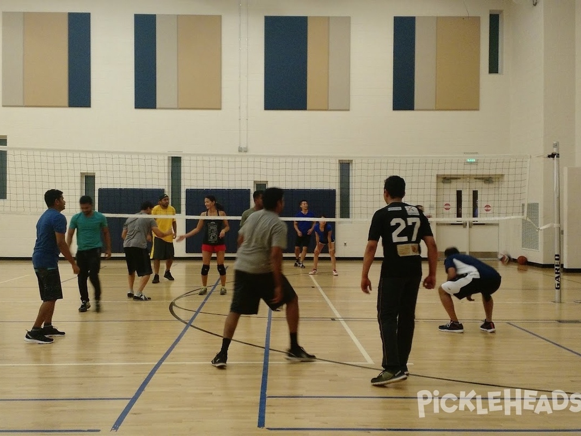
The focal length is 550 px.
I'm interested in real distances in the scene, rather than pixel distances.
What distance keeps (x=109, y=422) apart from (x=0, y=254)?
15.2 metres

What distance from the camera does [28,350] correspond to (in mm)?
6028

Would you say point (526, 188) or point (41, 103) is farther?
point (41, 103)

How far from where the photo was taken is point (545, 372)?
206 inches

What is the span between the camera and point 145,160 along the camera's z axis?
54.9ft

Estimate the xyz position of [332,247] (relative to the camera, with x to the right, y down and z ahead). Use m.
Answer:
(1.06, 0.73, 13.81)

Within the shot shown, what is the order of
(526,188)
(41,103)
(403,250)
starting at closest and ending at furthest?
(403,250), (526,188), (41,103)

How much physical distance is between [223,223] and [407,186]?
690 cm

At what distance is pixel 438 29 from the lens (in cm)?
1707

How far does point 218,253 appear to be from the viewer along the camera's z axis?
10168mm

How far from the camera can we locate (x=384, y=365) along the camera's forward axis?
4.76 m

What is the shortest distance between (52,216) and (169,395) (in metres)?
2.80

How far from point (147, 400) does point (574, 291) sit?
9.39m

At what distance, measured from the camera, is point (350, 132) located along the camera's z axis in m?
17.3

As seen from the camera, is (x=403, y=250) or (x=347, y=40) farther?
(x=347, y=40)

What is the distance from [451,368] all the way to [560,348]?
169 cm

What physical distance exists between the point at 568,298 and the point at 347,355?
5.97 meters

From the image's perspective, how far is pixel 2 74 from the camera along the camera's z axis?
16716 millimetres

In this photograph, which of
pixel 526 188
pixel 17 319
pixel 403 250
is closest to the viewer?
pixel 403 250

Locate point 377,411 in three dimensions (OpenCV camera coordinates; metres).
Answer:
(0.65, 1.44, 4.14)

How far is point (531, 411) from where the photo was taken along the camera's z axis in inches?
164

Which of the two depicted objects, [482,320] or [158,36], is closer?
[482,320]

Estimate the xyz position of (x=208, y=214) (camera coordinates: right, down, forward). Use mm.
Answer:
(-1455, -63, 9862)
